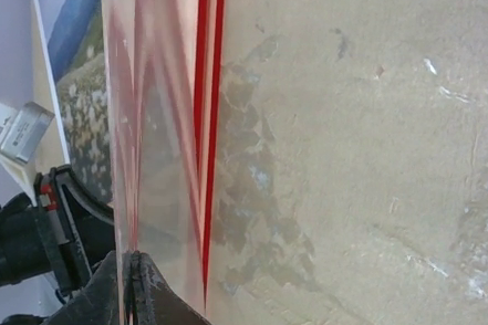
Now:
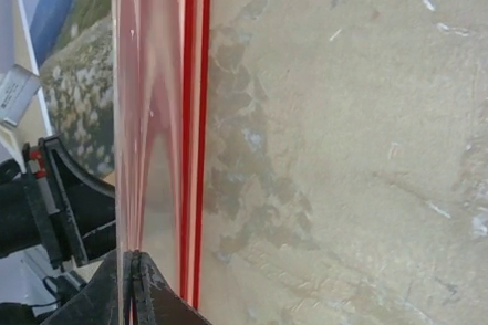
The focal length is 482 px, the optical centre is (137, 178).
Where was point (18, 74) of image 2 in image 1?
[29, 113]
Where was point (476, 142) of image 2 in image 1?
[474, 206]
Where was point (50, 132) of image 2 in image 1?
[65, 151]
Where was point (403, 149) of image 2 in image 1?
[403, 205]
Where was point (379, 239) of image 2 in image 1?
[378, 288]
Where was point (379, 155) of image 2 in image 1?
[380, 207]
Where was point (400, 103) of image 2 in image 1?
[401, 159]
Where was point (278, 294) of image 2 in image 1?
out of view
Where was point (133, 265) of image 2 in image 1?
on the gripper
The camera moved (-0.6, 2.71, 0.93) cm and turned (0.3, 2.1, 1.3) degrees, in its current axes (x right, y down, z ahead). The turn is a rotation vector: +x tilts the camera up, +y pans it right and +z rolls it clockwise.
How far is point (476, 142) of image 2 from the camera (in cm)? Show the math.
Match in image 1: (474, 206)
Lens distortion: too large to triangulate
Depth ~ 21.5 cm
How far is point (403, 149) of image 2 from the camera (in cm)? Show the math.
Match in image 1: (403, 205)
Lens distortion: small
Without the rotation = (403, 205) rotated by (-0.3, -2.1, -1.3) degrees = (381, 201)
Shift in y = 201 - 149 = 52 px
Pixels from centre = 201 - 178 = 23 px
Depth = (focal length * move down - pixels from centre * move ahead) / shift = (482 * 2.71 - 23 * 0.93) / 52 = (1306.22 - 21.39) / 52 = 1284.83 / 52 = 24.7 cm
